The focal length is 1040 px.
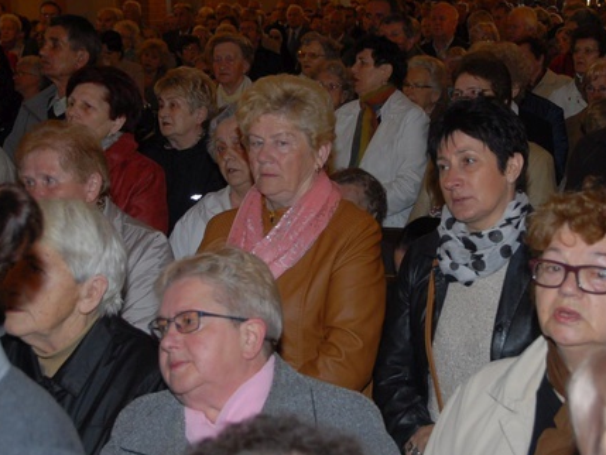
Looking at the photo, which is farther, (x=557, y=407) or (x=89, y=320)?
(x=89, y=320)

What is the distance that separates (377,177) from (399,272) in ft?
8.21

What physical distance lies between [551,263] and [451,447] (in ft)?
1.78

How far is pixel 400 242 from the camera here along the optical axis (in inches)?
174

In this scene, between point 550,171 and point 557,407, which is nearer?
point 557,407

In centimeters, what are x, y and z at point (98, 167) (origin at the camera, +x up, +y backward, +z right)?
(24, -413, -80)

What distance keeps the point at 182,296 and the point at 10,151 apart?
4.44 metres

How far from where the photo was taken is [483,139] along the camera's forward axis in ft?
11.7

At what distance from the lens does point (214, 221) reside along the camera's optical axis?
4033 millimetres

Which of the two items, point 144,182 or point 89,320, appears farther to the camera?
point 144,182

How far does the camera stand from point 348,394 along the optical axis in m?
2.60

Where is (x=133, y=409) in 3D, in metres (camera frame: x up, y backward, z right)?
(-0.46, -2.68, -0.43)

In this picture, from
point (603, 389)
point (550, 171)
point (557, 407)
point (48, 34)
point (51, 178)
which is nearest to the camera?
point (603, 389)

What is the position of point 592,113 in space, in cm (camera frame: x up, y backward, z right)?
(70, -631, 179)

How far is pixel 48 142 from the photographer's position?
160 inches

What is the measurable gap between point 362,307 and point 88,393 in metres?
0.96

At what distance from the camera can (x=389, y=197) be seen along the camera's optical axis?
5858 millimetres

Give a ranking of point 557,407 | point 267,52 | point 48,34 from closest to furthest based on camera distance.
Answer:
1. point 557,407
2. point 48,34
3. point 267,52

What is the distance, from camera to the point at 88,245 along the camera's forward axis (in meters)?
3.05

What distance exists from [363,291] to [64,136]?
1.40 m

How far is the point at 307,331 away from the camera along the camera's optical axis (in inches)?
137

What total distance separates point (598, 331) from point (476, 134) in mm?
1168

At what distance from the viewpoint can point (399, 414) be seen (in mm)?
3345
